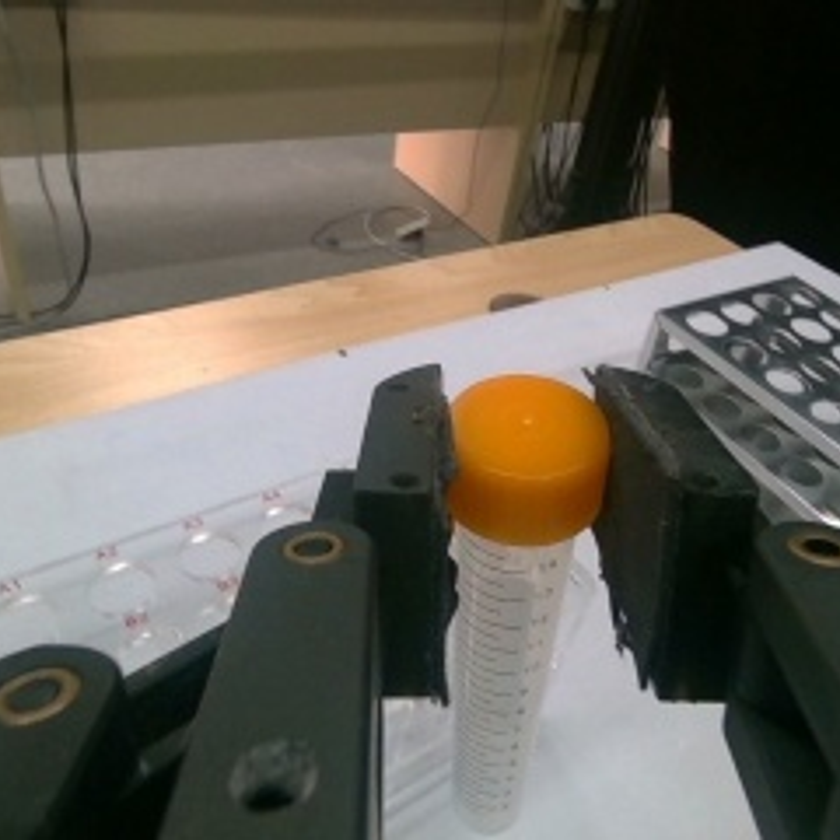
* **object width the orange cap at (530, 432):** 18 millimeters.
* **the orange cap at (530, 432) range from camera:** 96 millimeters.
